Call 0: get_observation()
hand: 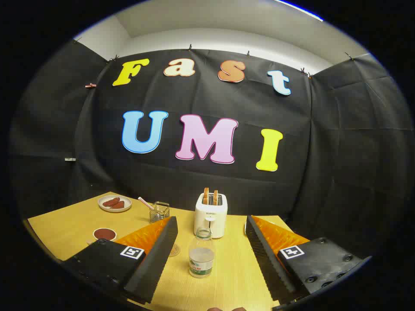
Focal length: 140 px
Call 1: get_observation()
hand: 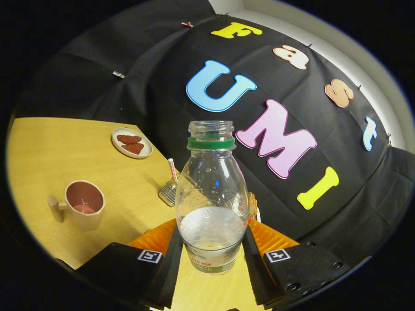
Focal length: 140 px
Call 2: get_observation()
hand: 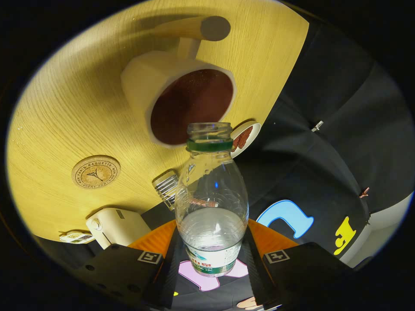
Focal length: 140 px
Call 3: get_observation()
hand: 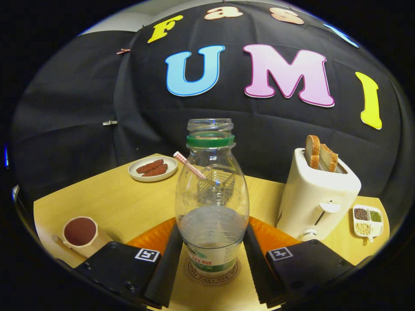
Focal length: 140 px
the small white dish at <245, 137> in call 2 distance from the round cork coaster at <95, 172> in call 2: 20.7 in.
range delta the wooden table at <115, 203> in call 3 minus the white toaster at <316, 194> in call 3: 8.0 in.
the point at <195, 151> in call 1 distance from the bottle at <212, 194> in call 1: 1.4 in.
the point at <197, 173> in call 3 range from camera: 3.5 in.
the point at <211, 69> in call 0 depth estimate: 33.8 in.
